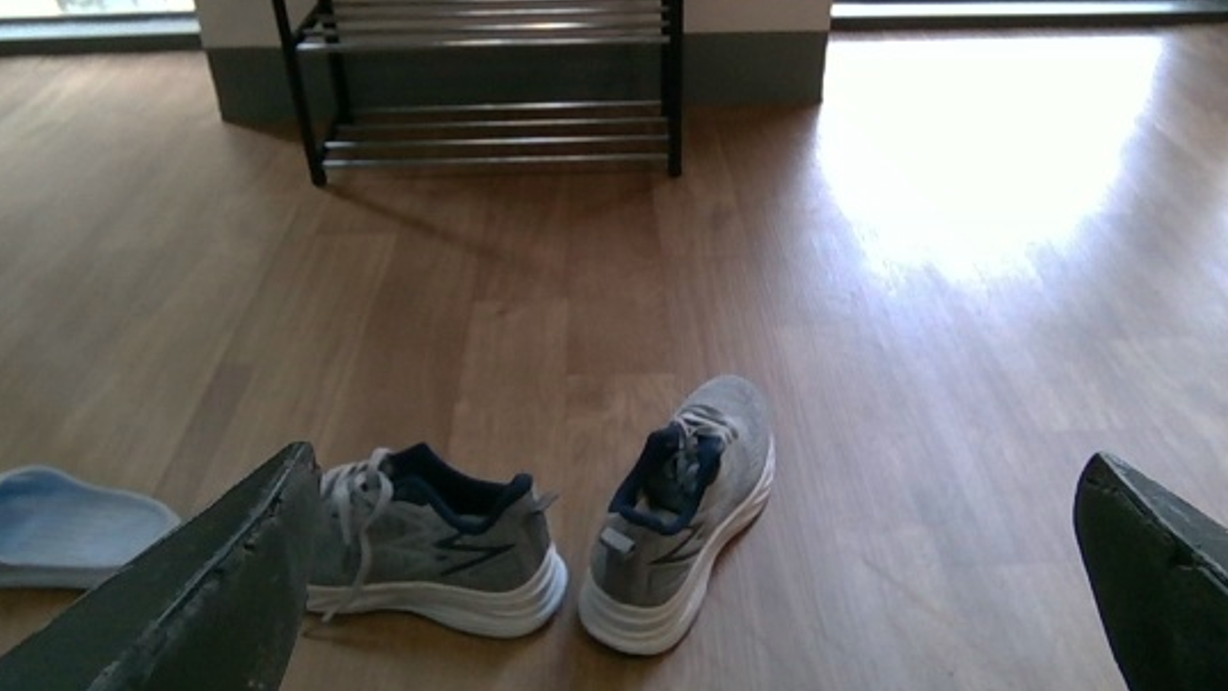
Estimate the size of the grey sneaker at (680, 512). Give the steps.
Actual span ≈ 24.1 cm
Edge pixels: (602, 642), (755, 390)
Span in pixels = sqrt((755 - 602)^2 + (642 - 390)^2) = 295 px
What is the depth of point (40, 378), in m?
0.89
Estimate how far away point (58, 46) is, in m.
1.65
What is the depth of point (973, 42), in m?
1.69
